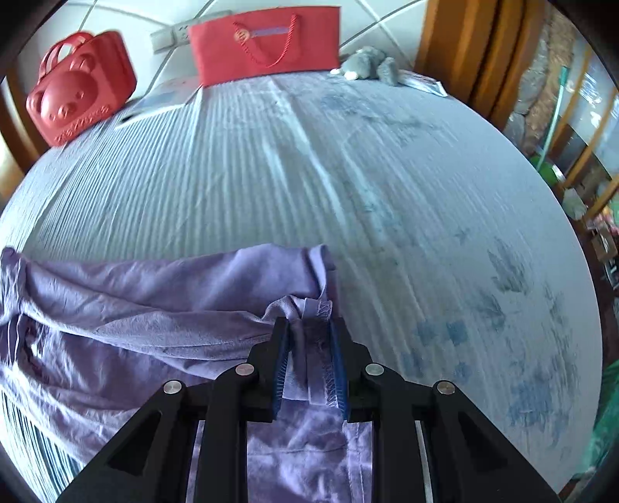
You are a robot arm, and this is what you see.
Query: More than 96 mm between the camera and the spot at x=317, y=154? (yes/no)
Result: Yes
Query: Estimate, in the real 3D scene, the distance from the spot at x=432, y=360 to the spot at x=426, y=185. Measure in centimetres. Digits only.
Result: 15.7
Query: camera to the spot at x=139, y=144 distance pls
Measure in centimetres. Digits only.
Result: 24.6
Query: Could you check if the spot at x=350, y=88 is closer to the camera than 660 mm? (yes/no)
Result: Yes
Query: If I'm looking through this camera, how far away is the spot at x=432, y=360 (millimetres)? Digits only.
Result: 124
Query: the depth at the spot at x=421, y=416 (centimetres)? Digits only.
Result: 6.1
